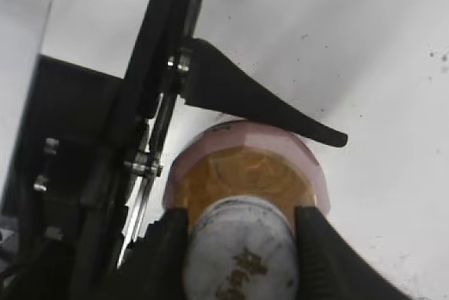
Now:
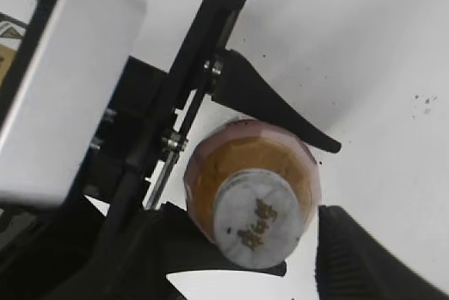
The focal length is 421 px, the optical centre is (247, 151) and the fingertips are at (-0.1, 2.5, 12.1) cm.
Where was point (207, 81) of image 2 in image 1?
[174, 81]
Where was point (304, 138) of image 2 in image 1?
[302, 133]
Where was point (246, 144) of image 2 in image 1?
[228, 157]
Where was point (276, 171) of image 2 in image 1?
[265, 194]
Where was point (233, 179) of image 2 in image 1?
[210, 215]
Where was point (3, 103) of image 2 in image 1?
out of view
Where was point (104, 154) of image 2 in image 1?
[54, 195]
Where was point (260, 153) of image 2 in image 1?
[245, 169]
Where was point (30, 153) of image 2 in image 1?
out of view
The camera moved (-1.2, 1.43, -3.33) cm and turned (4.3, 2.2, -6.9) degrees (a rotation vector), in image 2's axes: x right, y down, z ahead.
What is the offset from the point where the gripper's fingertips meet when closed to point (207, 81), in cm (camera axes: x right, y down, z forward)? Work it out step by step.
In image 1: (174, 81)
Lens distortion: small
With the camera's turn undone = (174, 81) rotated by (-4.3, -2.2, 6.9) degrees = (165, 104)
Parallax in x = 165 − 207 = -42 px
Pixels from centre = 165 − 247 = -82 px
Depth = (focal length × move right − pixels from centre × move ahead) / parallax = (421 × (-1.2) − (-82) × (-3.33)) / (-42) = (-505.2 − 273.06) / (-42) = -778.26 / (-42) = 18.5 cm
Right of the camera = (x − centre x) × depth / focal length = (207 − 247) × 18.5 / 421 = -1.8 cm
Down from the camera = (y − centre y) × depth / focal length = (81 − 151) × 18.5 / 421 = -3.1 cm
Offset = (right, down, depth) − fingertips = (-1.8, -3.1, 18.5) − (-0.1, 2.5, 12.1) = (-1.7, -5.6, 6.4) cm
Between the fingers? no
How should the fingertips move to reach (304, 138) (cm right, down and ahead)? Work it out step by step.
In image 1: (302, 133)
Lens distortion: small
With the camera's turn undone = (302, 133) rotated by (-4.3, -2.2, 6.9) degrees = (286, 170)
Parallax in y = 170 − 138 = 32 px
Pixels from centre = 170 − 151 = 19 px
Depth = (focal length × move down − pixels from centre × move ahead) / parallax = (421 × 1.43 − 19 × (-3.33)) / 32 = (602.03 − (-63.27)) / 32 = 665.3 / 32 = 20.8 cm
Right of the camera = (x − centre x) × depth / focal length = (304 − 247) × 20.8 / 421 = 2.8 cm
Down from the camera = (y − centre y) × depth / focal length = (138 − 151) × 20.8 / 421 = -0.6 cm
Offset = (right, down, depth) − fingertips = (2.8, -0.6, 20.8) − (-0.1, 2.5, 12.1) = (2.9, -3.1, 8.7) cm
Between the fingers? no
